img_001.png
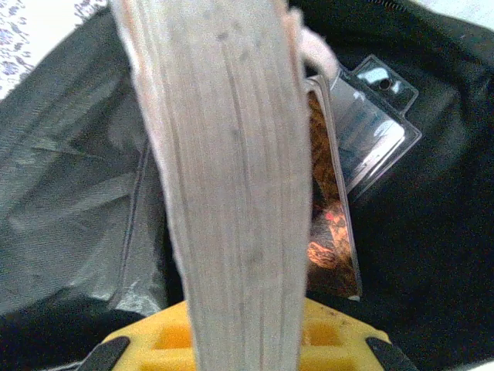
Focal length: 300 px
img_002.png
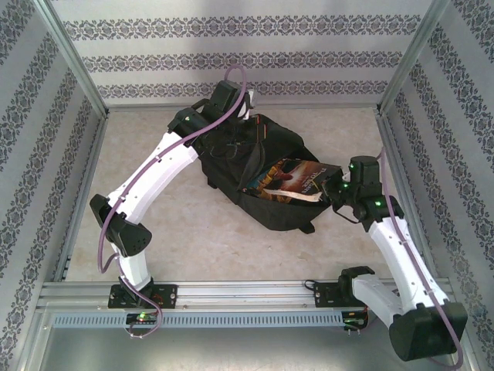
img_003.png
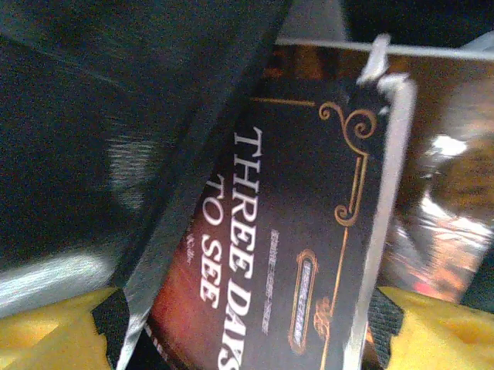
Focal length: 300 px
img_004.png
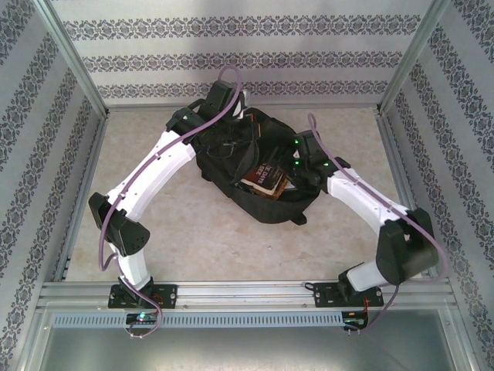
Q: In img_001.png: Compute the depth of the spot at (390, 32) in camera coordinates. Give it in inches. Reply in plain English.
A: Looking through the camera, the spot at (390, 32) is about 8.1 in away.
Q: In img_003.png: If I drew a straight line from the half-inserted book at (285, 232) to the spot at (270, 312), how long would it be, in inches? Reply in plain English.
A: The half-inserted book at (285, 232) and the spot at (270, 312) are 1.4 in apart.
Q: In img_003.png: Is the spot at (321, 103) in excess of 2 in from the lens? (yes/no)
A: Yes
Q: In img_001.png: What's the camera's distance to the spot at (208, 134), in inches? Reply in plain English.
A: From the lens, the spot at (208, 134) is about 2.1 in away.
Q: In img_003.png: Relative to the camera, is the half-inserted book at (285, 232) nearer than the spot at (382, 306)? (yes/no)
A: No
